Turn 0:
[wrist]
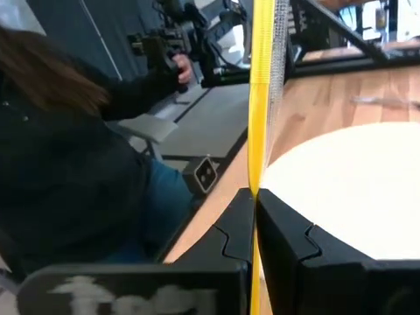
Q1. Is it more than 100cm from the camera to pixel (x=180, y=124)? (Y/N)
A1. Y

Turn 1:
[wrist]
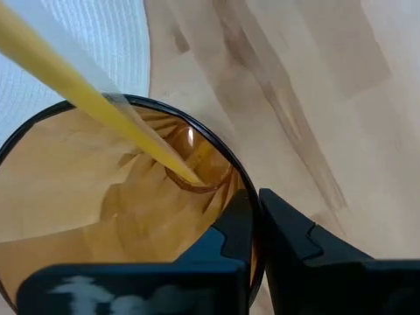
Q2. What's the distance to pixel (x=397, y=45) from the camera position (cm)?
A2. 20.5cm

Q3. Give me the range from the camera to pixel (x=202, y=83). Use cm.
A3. 23.0cm

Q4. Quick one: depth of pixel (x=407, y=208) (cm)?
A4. 22.6cm

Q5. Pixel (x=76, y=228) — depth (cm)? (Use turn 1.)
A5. 14.2cm

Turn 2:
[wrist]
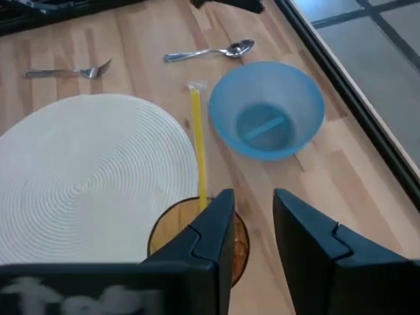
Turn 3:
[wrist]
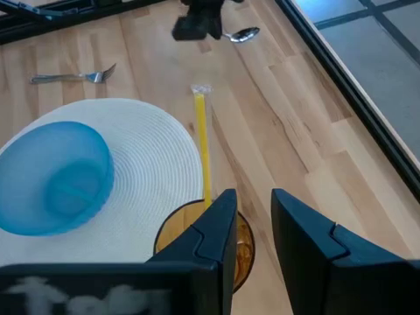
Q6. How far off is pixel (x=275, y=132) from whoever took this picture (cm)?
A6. 47.6cm

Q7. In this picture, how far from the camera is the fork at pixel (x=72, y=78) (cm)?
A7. 58.3cm

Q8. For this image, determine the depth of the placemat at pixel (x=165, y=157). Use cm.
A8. 47.4cm

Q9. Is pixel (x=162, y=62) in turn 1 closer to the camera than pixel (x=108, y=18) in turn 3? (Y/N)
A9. Y

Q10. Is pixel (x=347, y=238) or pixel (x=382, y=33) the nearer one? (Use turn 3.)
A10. Pixel (x=347, y=238)

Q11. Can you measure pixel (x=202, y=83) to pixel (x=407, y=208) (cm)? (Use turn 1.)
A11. 20.0cm

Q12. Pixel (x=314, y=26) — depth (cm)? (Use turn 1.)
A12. 21.1cm

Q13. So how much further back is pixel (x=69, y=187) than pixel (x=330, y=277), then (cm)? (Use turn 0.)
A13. 55.5cm

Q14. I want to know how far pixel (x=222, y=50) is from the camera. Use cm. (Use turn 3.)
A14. 57.7cm

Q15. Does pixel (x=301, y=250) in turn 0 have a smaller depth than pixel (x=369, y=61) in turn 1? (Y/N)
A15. Y

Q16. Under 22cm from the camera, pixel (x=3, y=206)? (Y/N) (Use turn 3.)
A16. N

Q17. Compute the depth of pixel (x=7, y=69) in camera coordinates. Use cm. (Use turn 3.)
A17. 61.4cm

